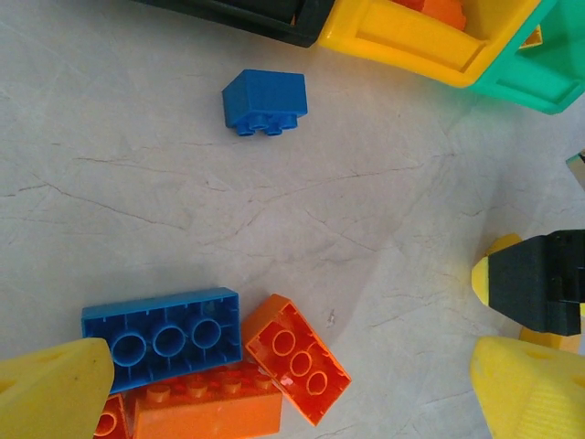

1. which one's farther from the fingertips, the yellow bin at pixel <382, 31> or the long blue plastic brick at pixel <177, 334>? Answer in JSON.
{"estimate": "yellow bin"}
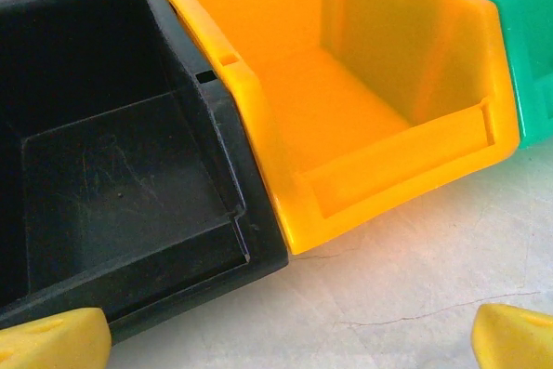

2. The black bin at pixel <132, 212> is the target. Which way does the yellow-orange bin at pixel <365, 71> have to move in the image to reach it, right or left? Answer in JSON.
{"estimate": "left"}
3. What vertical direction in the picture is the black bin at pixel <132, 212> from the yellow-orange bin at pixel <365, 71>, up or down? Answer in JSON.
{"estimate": "down"}
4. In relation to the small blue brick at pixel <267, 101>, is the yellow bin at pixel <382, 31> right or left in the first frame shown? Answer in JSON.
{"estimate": "right"}
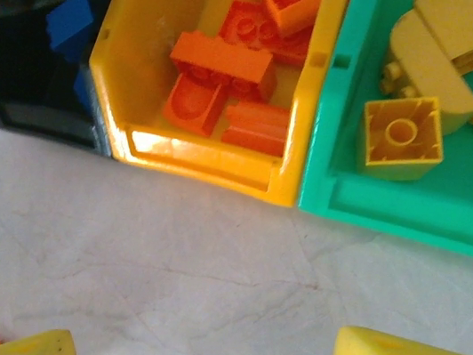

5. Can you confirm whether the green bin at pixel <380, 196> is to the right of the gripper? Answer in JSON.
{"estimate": true}
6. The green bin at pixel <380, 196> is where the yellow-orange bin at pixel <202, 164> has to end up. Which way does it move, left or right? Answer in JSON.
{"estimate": "right"}
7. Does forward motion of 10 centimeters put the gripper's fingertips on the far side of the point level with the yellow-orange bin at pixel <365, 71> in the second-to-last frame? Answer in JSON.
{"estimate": false}
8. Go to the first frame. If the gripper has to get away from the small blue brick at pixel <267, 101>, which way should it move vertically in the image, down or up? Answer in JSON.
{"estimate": "down"}
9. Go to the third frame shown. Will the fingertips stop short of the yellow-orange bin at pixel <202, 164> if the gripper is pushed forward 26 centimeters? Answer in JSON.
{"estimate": false}
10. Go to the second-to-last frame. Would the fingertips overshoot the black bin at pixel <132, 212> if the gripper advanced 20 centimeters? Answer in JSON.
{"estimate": true}
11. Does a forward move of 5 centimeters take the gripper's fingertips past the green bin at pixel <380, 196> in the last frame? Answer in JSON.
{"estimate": false}
